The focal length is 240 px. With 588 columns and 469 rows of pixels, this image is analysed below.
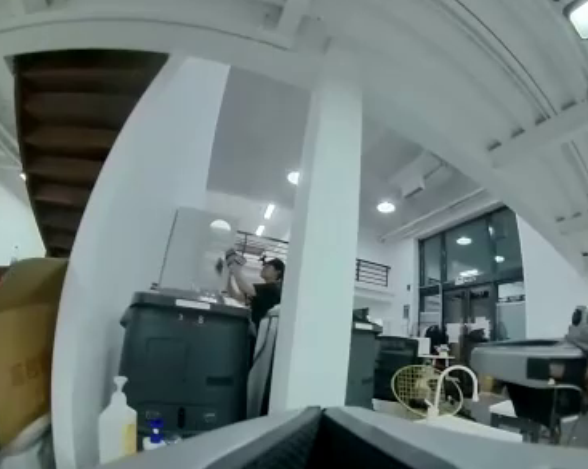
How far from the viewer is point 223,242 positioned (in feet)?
7.047

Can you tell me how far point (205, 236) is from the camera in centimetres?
211.6

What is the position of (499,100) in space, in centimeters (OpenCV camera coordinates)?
(142.9, -108.6, 136.7)

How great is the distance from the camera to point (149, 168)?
4.174 ft

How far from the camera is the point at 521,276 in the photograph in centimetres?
403.4

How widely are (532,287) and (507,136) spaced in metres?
4.200

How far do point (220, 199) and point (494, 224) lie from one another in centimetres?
719.9

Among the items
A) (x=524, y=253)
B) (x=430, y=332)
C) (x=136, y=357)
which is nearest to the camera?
(x=136, y=357)

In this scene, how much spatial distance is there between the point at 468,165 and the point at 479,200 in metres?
4.642

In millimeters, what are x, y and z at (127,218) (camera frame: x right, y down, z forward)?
(-806, -108, 1094)

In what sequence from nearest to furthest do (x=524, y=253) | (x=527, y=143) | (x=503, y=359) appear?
(x=503, y=359) → (x=527, y=143) → (x=524, y=253)

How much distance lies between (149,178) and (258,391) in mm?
1341

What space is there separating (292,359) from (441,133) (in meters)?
1.789

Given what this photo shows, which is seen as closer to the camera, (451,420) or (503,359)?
(503,359)

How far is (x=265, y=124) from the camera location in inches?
174.17

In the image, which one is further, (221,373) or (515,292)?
(515,292)

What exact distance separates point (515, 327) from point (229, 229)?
19.750 feet

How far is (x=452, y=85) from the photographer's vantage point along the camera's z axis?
1.416m

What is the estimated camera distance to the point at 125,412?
0.427m

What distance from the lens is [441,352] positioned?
299.2 cm

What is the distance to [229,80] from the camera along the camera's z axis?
355.2 centimetres

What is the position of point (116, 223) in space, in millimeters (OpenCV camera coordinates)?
(-782, -82, 976)

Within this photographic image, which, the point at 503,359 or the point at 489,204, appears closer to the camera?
the point at 503,359
